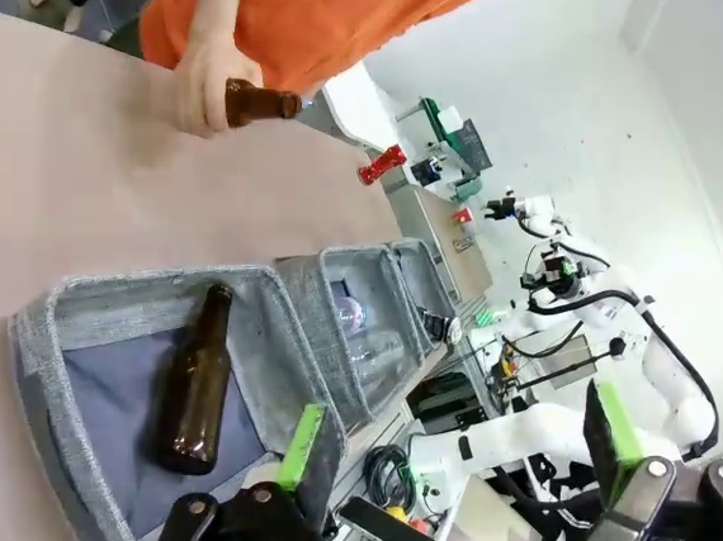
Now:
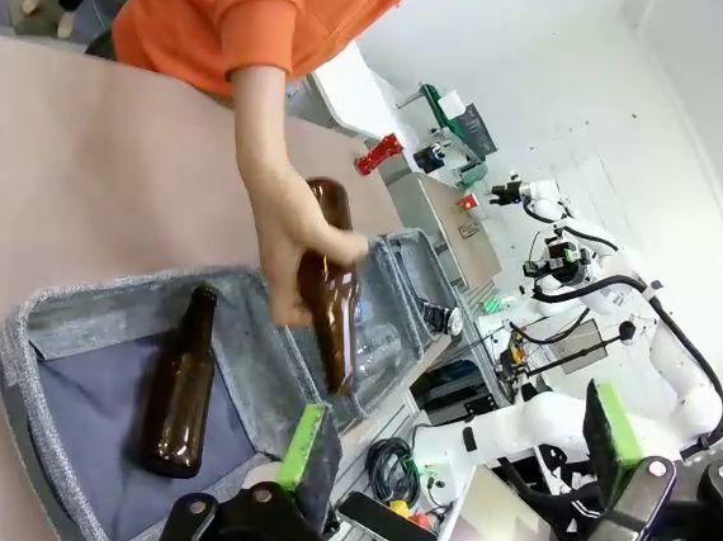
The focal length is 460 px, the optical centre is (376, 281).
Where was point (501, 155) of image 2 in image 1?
[495, 171]
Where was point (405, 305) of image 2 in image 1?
[407, 313]
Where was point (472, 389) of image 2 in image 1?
[462, 401]
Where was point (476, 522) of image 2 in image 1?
[469, 531]
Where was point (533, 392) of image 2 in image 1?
[523, 405]
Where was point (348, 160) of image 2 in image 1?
[352, 169]
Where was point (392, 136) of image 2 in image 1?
[396, 147]
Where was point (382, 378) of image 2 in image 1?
[383, 384]
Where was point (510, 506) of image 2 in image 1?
[503, 516]
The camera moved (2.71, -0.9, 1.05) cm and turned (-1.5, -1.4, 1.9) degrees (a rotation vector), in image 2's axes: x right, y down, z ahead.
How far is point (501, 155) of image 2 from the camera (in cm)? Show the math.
Match in image 1: (495, 171)
Lens distortion: too large to triangulate
Depth ≈ 339.5 cm
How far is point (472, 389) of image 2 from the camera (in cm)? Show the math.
Match in image 1: (462, 401)
Lens distortion: small
Corrected for the turn = (462, 401) rotated by (1.5, 1.4, -1.9) degrees = (477, 386)
Shift in x = 477 - 472 = 5 px, too small to triangulate
Depth ≈ 250.7 cm
